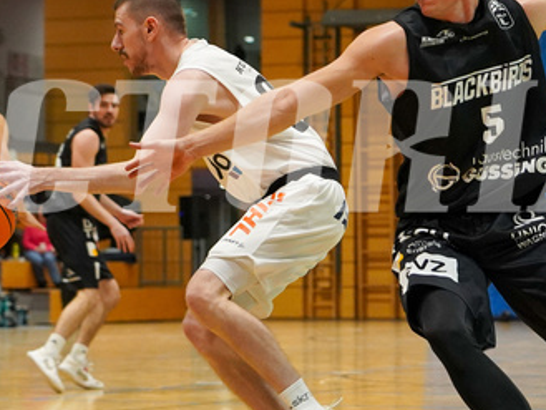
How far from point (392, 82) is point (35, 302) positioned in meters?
17.4

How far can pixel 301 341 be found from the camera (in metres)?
16.0

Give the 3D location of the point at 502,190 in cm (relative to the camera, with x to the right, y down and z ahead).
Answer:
(78, -5, 476)

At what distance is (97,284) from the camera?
10288mm

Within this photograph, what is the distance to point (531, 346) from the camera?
1448 cm

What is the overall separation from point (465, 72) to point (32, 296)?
1768 centimetres

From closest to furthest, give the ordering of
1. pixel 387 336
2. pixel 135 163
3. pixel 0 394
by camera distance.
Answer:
pixel 135 163 < pixel 0 394 < pixel 387 336

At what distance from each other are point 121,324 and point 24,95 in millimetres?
5158

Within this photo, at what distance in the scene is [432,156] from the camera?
4.82m

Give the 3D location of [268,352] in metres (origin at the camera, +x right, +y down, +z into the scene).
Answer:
(-0.02, 0.53, 5.04)

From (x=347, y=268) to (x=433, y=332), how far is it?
17.5m

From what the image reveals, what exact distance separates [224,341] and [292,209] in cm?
55

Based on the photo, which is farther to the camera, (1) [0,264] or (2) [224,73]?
(1) [0,264]

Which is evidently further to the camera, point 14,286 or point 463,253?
point 14,286

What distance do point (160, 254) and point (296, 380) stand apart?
17368 millimetres

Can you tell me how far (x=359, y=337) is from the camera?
55.2ft

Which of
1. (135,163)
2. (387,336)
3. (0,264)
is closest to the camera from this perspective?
(135,163)

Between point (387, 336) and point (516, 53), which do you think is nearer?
point (516, 53)

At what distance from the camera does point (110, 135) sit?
23491mm

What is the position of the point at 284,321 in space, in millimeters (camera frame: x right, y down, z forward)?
(180, 1798, 21738)

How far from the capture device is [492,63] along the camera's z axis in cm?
477

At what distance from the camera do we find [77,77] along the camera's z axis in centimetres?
2396

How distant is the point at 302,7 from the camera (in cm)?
2271
